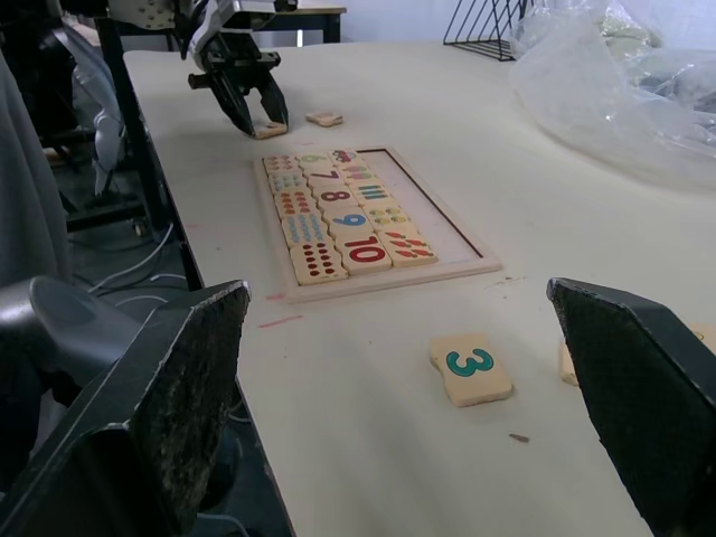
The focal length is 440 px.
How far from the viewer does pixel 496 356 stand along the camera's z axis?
0.201 meters

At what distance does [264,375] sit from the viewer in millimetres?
194

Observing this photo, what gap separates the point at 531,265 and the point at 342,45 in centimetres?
73.3

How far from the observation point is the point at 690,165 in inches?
15.12

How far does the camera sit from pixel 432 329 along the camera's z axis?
0.727ft

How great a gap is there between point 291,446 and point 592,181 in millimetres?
335

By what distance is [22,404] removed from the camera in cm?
29.7

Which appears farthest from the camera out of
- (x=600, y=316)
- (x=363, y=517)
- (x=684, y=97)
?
(x=684, y=97)

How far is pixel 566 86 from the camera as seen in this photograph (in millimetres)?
459

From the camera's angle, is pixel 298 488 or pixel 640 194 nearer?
pixel 298 488

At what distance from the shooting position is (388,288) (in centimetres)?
24.7

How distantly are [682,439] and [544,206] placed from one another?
294 mm

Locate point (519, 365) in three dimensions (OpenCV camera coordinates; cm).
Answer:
(7.4, 4.5, 20.3)

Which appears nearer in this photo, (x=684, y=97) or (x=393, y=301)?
(x=393, y=301)

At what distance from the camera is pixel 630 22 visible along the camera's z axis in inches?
23.98

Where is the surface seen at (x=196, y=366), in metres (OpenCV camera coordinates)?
(-0.027, 0.016, 0.073)

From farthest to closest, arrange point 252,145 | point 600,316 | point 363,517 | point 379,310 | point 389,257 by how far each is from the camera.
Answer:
point 252,145, point 389,257, point 379,310, point 363,517, point 600,316

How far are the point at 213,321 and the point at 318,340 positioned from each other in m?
0.134

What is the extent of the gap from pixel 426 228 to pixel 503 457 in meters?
0.165

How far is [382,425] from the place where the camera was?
17.5cm

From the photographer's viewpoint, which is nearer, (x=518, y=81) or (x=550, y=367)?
(x=550, y=367)

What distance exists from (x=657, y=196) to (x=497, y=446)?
293mm

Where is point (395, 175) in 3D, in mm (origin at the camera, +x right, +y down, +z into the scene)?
(31, -77, 367)
